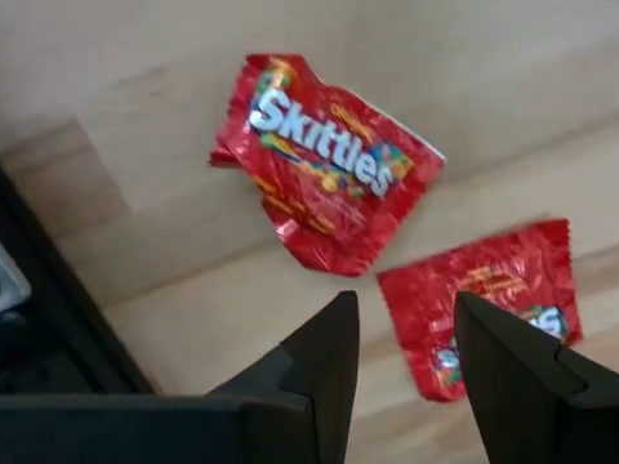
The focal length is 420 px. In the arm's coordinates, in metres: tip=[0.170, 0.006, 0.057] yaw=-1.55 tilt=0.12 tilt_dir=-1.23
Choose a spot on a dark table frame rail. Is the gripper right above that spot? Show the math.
Dark table frame rail: pixel (32, 322)
Going straight down, the gripper lands at: (379, 240)
Gap right in the image ≈ -0.129 m
Gap up in the image ≈ -0.023 m
Image right, in the arm's axes = (cos(yaw), sin(yaw)) = (cos(-1.55), sin(-1.55)) = (0.021, -1.000)
Image up, in the arm's axes = (-sin(yaw), cos(yaw)) = (1.000, 0.021)
Move = gap right · image right + gap up · image up = -0.129 · (0.021, -1.000) + (-0.023) · (1.000, 0.021) = (-0.026, 0.129) m
Target = tip + move = (0.170, 0.006) + (-0.026, 0.129) = (0.144, 0.135) m
Length of the move = √((-0.026)² + 0.129²) = 0.132 m
Lined up (within 0.02 m)? 0.132 ≥ 0.02, so no
